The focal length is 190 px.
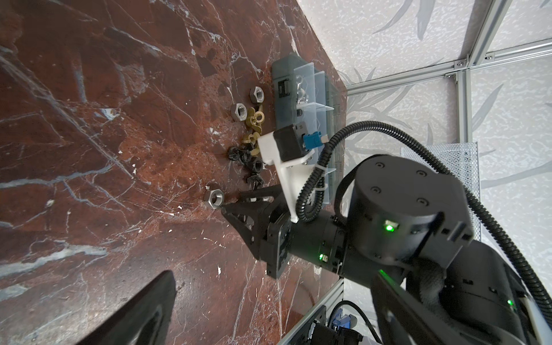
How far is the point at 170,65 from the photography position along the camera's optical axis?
0.715 feet

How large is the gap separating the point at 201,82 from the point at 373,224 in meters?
0.244

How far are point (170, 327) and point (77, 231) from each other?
0.141 meters

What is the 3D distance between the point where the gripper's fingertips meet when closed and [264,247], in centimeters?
10.5

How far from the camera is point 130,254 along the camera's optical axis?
7.42 inches

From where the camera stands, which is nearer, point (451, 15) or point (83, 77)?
point (83, 77)

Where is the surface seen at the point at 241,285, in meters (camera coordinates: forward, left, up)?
(0.312, 0.054, -0.171)

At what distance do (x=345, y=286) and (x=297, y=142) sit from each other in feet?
2.590

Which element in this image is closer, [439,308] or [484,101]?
[439,308]

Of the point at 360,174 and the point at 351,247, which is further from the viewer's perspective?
the point at 351,247

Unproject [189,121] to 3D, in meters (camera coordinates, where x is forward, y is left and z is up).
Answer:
(0.237, 0.104, 0.057)

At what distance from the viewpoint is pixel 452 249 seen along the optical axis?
0.415 feet

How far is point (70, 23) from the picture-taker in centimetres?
15.4

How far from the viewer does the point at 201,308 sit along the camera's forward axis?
0.254 m

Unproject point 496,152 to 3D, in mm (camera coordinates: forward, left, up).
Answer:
(580, -665, 54)

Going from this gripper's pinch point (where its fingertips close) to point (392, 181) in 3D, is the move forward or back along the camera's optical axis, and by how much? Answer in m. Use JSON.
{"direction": "forward", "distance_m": 0.042}

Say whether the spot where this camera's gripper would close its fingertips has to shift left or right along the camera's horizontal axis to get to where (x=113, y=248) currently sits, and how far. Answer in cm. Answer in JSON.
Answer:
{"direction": "left", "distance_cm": 14.8}

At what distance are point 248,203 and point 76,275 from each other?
0.157 metres

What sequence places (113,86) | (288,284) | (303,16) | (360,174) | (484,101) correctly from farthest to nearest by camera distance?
(484,101), (303,16), (288,284), (113,86), (360,174)

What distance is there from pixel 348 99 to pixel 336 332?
78.0cm

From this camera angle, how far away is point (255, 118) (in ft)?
1.066

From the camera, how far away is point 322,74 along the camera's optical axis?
440 mm

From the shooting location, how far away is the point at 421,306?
71 mm

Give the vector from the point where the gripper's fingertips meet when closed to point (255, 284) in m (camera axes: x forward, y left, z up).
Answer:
(0.246, 0.033, -0.135)

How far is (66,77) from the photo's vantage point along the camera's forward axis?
153 millimetres

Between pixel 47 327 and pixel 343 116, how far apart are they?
81.0cm

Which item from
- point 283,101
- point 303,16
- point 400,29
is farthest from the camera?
point 400,29
